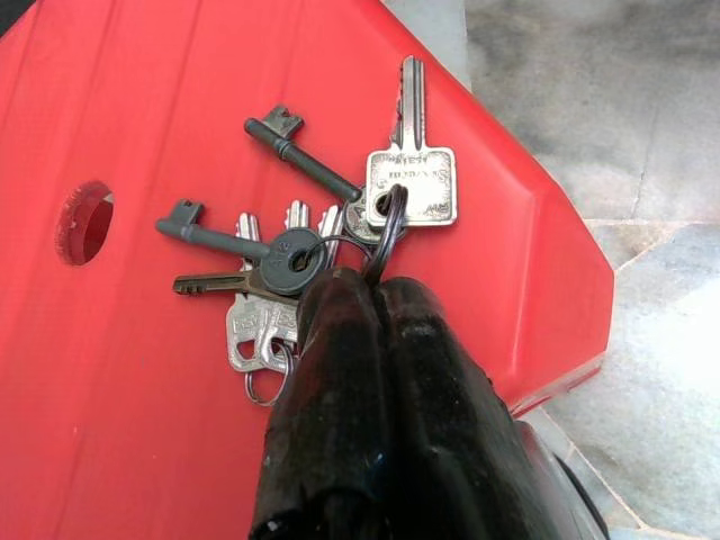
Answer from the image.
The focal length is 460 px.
- depth to the surface at (525, 329): 10.4 cm.
- the surface at (573, 27) ↔ the surface at (525, 329) distance: 60.1 cm.
- the surface at (572, 81) distance from viewpoint: 55.7 cm.
- camera range to the surface at (709, 335): 46.1 cm.
